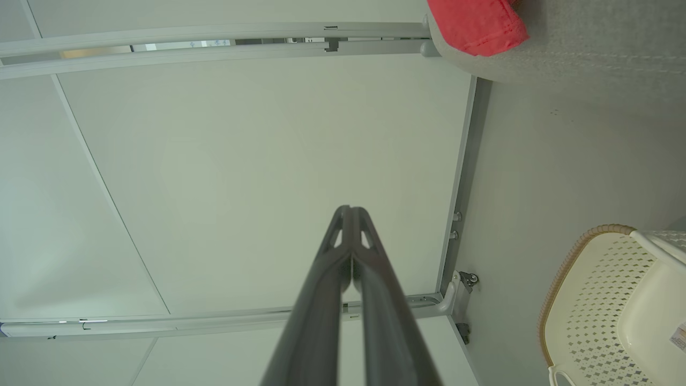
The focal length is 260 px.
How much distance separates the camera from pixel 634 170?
41.8 centimetres

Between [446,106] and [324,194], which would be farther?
[324,194]

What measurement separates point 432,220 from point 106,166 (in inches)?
44.09

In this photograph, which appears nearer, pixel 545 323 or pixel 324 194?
pixel 545 323

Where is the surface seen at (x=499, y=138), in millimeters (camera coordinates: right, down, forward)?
(467, -162, 770)

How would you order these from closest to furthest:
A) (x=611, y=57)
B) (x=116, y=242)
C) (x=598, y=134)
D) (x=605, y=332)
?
1. (x=611, y=57)
2. (x=605, y=332)
3. (x=598, y=134)
4. (x=116, y=242)

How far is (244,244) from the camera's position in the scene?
97.8 cm

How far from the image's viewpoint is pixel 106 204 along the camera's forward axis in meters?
0.87

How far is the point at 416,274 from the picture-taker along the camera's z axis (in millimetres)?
1098

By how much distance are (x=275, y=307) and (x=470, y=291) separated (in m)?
0.79

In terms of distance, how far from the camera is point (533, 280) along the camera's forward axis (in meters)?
0.67

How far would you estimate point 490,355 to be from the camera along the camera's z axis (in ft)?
2.92

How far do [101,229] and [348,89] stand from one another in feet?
3.27

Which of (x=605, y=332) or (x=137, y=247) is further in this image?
(x=137, y=247)

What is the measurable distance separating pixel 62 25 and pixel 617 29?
109.1 cm

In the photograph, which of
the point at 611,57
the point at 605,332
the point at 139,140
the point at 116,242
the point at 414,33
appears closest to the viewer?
the point at 611,57

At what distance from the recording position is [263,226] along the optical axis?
3.115ft

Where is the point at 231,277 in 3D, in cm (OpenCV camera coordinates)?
(-44.2, 34.1, 104.4)

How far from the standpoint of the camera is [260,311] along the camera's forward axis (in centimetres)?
112.1

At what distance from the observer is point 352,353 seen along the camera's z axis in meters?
0.90

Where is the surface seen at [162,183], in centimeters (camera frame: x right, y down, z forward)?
(-58.9, -3.0, 85.2)

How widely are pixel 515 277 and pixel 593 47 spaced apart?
0.75 meters

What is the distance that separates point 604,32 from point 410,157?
719 mm
